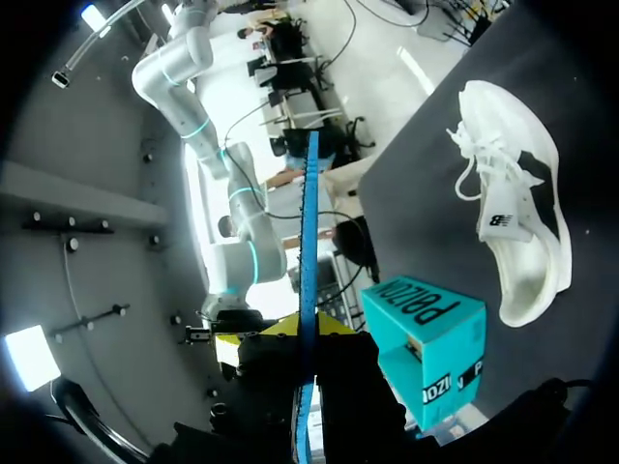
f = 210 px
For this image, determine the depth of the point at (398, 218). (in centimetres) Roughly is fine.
Looks like 57cm.

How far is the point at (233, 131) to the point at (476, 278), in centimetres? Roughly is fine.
Roughly 394cm in a straight line.

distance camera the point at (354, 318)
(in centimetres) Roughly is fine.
It's about 313cm away.

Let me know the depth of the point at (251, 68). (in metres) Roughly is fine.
The point at (251, 68) sits about 3.02m away.

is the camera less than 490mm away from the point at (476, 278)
yes

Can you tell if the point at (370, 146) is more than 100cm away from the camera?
yes

